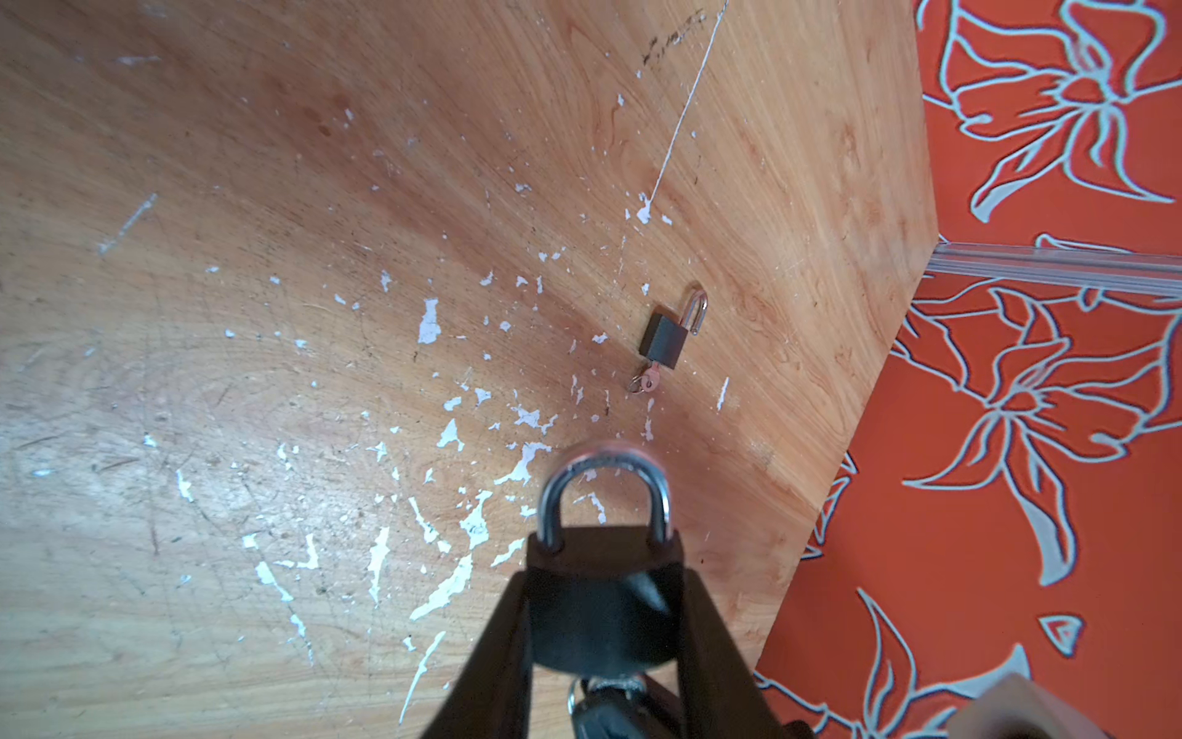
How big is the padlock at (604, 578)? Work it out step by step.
Physical span ≈ 4.6 cm
Edges: (602, 677), (607, 441)
Span in the image = √((607 − 602)² + (677 − 441)²) = 236 px
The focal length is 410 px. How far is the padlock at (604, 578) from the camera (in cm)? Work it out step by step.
Distance from the camera = focal length × physical span / span in the image = 410 × 4.6 / 236 = 8.0 cm
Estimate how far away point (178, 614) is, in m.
0.156
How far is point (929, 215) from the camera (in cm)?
60.2
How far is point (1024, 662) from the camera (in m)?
0.492
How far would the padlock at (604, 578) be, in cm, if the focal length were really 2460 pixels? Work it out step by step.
Distance from the camera = focal length × physical span / span in the image = 2460 × 4.6 / 236 = 47.9 cm
